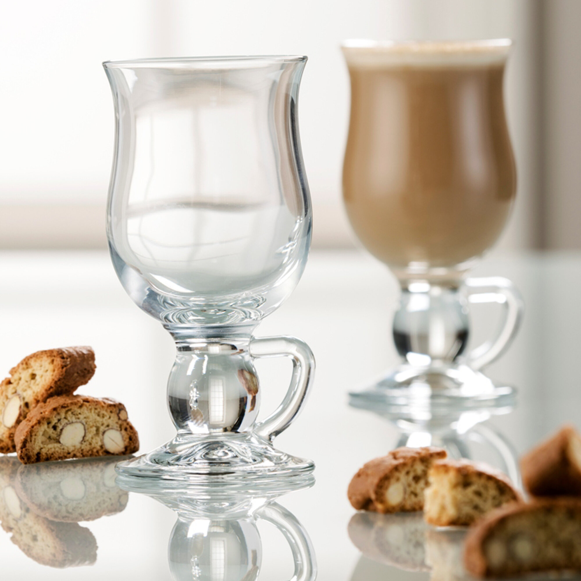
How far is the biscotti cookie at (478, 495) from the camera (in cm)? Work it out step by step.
Edges: (424, 497), (520, 497)
Physical span ~ 3.2 cm
Apparent span = 520 - 424 = 96 px
Focal length ~ 2420 px
Depth = focal length * physical span / apparent span = 2420 * 3.2 / 96 = 80.7 cm
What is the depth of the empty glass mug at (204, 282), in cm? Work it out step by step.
Edges: (204, 58), (212, 476)
Physical span ~ 14.7 cm
Apparent span = sqrt((212 - 204)**2 + (476 - 58)**2) = 418 px
Depth = focal length * physical span / apparent span = 2420 * 14.7 / 418 = 85.1 cm
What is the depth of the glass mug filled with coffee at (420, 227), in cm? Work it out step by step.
Edges: (418, 42), (430, 420)
Physical span ~ 16.6 cm
Apparent span = sqrt((430 - 418)**2 + (420 - 42)**2) = 378 px
Depth = focal length * physical span / apparent span = 2420 * 16.6 / 378 = 106.3 cm
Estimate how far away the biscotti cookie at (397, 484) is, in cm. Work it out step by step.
Edges: (351, 504), (445, 451)
Physical span ~ 3.7 cm
Apparent span = sqrt((445 - 351)**2 + (504 - 451)**2) = 108 px
Depth = focal length * physical span / apparent span = 2420 * 3.7 / 108 = 82.9 cm
